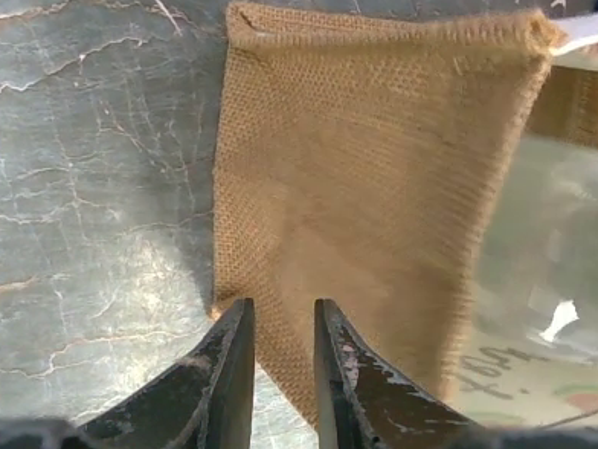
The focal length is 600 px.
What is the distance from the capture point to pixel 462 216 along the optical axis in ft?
0.460

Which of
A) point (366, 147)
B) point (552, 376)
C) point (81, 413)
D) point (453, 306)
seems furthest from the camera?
point (81, 413)

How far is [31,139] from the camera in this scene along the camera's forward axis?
0.220m

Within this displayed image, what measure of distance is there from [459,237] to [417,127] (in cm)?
3.1

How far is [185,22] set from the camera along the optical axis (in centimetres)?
23.4

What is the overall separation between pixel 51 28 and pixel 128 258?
0.310ft

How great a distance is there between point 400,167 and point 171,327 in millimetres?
152

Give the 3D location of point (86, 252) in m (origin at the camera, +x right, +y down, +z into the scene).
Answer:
(-0.087, 0.012, 0.241)

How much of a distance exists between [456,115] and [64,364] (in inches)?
7.66

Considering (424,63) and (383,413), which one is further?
(424,63)

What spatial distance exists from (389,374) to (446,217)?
0.060 meters

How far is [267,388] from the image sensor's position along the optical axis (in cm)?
30.4

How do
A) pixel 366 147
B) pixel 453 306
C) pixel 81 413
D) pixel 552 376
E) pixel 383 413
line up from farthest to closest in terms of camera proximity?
1. pixel 81 413
2. pixel 552 376
3. pixel 366 147
4. pixel 453 306
5. pixel 383 413

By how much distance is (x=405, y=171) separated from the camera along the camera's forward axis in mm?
158

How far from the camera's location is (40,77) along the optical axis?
8.50 inches

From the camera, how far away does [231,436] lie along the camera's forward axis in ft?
0.283

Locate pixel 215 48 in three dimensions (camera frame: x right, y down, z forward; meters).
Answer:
(-0.034, -0.071, 0.242)

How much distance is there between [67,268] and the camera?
240 mm

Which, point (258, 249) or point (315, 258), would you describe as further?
point (258, 249)

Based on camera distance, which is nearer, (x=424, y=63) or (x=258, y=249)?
(x=424, y=63)

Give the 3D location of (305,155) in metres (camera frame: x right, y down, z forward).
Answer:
(0.002, -0.023, 0.200)

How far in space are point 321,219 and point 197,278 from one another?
0.094m

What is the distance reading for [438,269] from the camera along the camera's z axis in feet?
0.483
